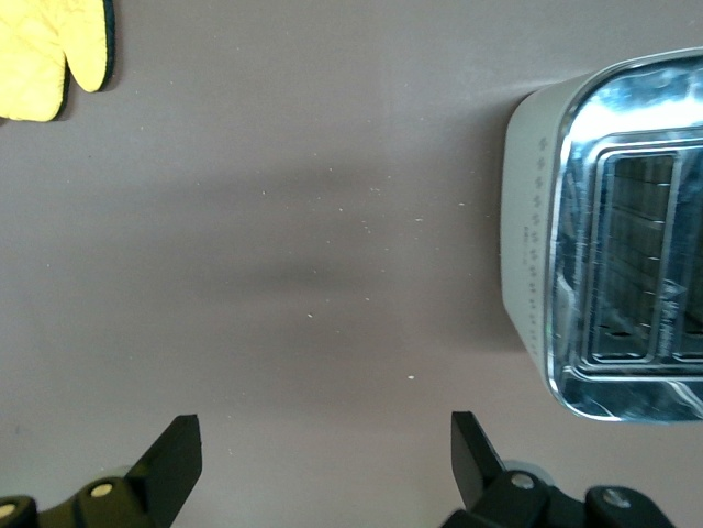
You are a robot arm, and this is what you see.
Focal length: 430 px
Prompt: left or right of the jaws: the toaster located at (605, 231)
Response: right

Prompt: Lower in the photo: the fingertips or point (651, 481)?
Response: point (651, 481)

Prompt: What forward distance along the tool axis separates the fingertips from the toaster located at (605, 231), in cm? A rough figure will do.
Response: 11

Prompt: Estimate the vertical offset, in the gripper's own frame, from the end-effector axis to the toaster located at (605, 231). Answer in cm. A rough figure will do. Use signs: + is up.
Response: +7

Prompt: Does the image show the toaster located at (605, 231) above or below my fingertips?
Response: above

